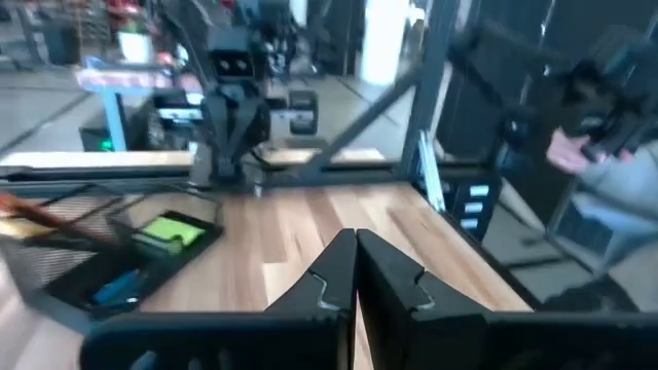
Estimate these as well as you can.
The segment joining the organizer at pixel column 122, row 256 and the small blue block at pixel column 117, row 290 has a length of 4 centimetres.
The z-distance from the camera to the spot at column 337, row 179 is 66 centimetres.
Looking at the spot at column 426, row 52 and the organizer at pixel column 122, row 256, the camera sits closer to the organizer at pixel column 122, row 256.
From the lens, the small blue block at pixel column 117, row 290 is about 36 centimetres away.
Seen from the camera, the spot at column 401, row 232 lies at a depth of 54 centimetres.
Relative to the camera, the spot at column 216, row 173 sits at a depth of 60 centimetres.
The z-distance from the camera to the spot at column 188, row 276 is 41 centimetres.
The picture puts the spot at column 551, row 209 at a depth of 224 centimetres.
